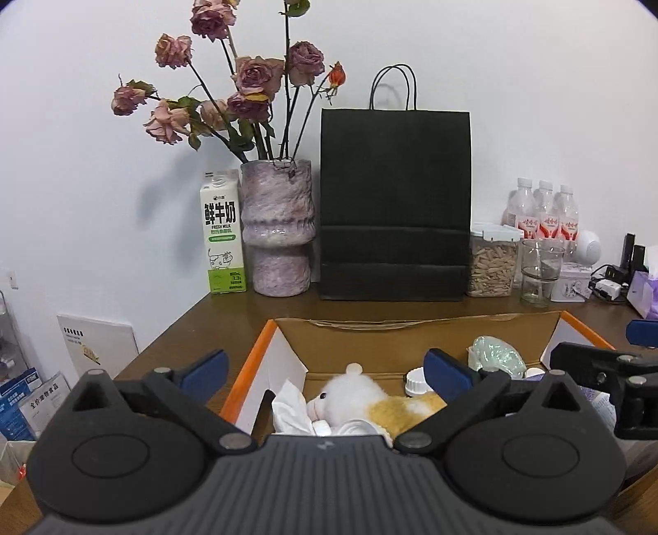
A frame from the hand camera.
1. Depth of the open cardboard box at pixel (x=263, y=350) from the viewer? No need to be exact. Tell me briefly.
25 cm from the camera.
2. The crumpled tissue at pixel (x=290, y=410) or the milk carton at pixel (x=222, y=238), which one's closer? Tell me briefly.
The crumpled tissue is closest.
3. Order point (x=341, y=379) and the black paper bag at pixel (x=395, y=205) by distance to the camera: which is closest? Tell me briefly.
Point (x=341, y=379) is closest.
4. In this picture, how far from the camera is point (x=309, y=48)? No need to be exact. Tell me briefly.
Looks like 36 cm.
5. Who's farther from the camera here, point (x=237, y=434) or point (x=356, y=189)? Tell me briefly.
Point (x=356, y=189), I'd say.
